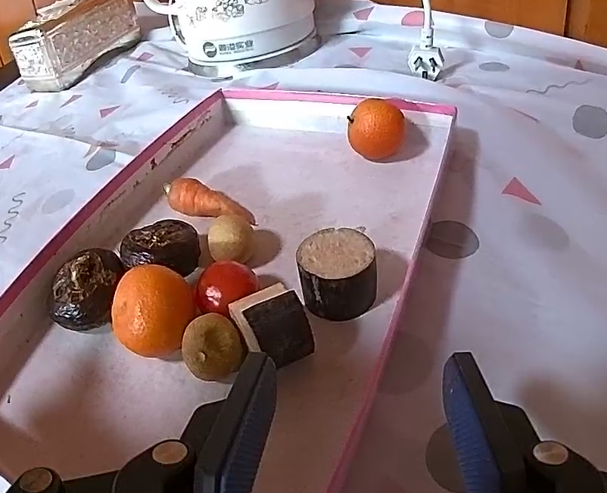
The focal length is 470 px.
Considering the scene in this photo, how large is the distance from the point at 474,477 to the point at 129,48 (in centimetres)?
69.6

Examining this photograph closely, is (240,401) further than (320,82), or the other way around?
(320,82)

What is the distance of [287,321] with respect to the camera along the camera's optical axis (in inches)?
6.84

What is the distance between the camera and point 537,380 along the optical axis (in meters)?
0.17

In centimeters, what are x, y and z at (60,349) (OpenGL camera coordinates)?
(-12.6, -5.2, -21.2)

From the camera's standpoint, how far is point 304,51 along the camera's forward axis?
46.8 cm

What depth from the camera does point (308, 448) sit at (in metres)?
0.16

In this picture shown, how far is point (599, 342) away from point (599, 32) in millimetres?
377

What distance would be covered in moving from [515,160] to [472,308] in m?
0.13

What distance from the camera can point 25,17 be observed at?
946 mm

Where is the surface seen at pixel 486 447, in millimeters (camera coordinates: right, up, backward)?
(33, -38, -77)

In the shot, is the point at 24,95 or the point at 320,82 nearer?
the point at 320,82

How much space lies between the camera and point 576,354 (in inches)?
7.00

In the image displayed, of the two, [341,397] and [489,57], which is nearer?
[341,397]

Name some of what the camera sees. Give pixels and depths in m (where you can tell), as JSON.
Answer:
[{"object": "pink-rimmed tray", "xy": [406, 256]}, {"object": "small potato", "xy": [231, 238], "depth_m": 0.224}, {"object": "white electric kettle", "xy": [247, 1], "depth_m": 0.402}, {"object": "brown kiwi-like fruit", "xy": [213, 346], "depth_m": 0.178}, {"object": "carrot", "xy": [205, 198], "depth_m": 0.264}, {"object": "silver tissue box", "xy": [73, 36], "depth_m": 0.523}]

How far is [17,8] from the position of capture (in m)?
0.94

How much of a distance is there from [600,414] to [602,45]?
0.41 m

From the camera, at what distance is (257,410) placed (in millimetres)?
96
